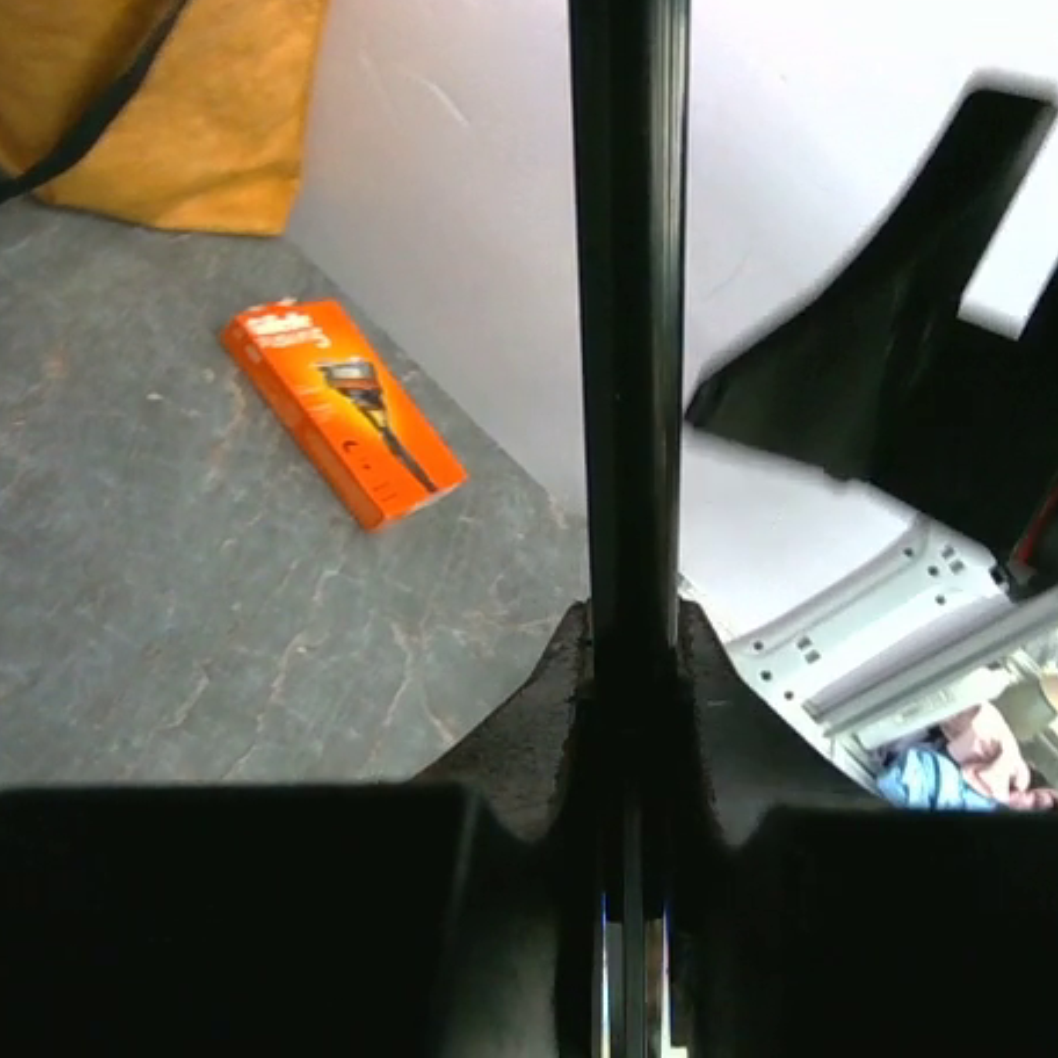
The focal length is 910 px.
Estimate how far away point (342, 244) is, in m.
0.786
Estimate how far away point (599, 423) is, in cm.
9.2
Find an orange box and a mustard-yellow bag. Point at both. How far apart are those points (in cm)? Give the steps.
Orange box: at (305, 356), depth ≈ 65.3 cm
Mustard-yellow bag: at (135, 84), depth ≈ 52.6 cm
Difference in the image plane ≈ 14.9 cm
Depth difference = 65.3 - 52.6 = 12.7 cm
Distance = √(difference in the image plane² + depth difference²) = √(14.9² + 12.7²) = 19.6 cm
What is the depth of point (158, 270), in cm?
62.6
